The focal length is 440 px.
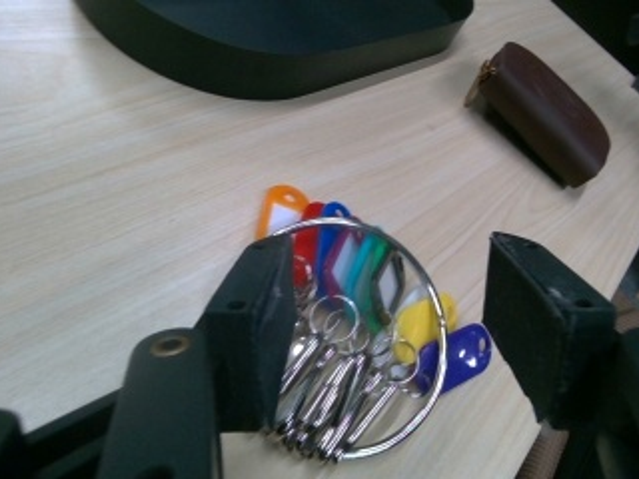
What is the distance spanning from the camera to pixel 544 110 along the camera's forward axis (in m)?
0.27

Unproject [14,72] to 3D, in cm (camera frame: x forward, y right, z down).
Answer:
(18.1, -12.1, -6.7)

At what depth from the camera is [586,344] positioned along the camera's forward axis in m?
0.07

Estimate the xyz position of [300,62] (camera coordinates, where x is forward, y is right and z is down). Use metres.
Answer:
(0.215, -0.009, -0.087)

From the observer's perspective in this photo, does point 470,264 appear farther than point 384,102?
No

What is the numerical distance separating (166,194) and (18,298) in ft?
0.20

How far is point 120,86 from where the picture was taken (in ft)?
0.65

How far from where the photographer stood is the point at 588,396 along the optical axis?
0.235 ft

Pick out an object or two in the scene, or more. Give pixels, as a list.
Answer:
- ring (366, 330)

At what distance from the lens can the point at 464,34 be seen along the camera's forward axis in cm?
36.4

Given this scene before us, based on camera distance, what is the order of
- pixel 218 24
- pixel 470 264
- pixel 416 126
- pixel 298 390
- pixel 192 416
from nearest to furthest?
pixel 192 416 → pixel 298 390 → pixel 470 264 → pixel 218 24 → pixel 416 126

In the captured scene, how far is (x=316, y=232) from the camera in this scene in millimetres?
178

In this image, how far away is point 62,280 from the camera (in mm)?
146

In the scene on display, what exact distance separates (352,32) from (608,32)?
0.43 m

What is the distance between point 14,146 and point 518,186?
26.4 centimetres

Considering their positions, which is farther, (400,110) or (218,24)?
(400,110)

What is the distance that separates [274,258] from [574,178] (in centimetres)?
26.1

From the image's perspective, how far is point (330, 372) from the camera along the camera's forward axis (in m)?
0.16
